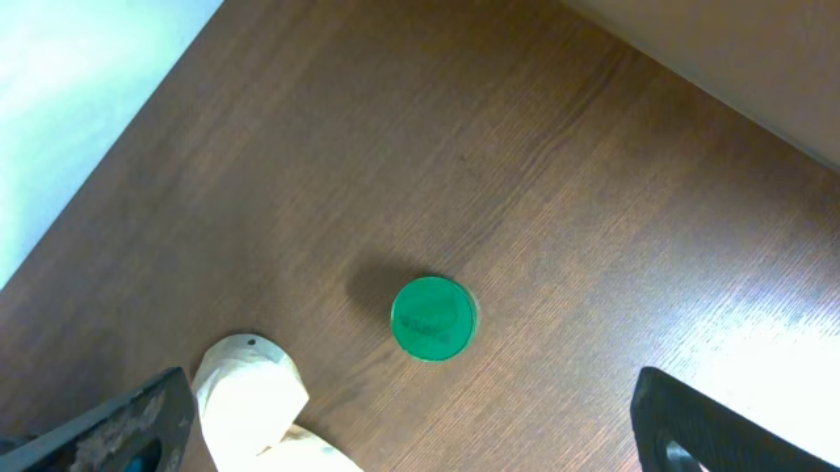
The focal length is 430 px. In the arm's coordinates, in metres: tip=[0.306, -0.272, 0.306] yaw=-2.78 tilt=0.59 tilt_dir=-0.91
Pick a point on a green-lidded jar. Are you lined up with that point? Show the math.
Green-lidded jar: pixel (436, 315)
Going straight down, the gripper lands at: (477, 321)
Offset right in the picture ≈ -0.032 m
Offset up in the picture ≈ 0.003 m
Picture right, in the arm's axes = (cos(yaw), sin(yaw)) = (cos(-2.78), sin(-2.78)) = (-0.935, -0.354)
Picture up, in the arm's axes = (-sin(yaw), cos(yaw)) = (0.354, -0.935)
Move = offset right × picture right + offset up × picture up = -0.032 × (-0.935, -0.354) + 0.003 × (0.354, -0.935) = (0.031, 0.009) m
New position = tip + move = (0.306, -0.272) + (0.031, 0.009) = (0.337, -0.263) m
Distance to move = √(0.031² + 0.009²) = 0.032 m
Lined up (within 0.02 m)? 0.032 ≥ 0.02, so no
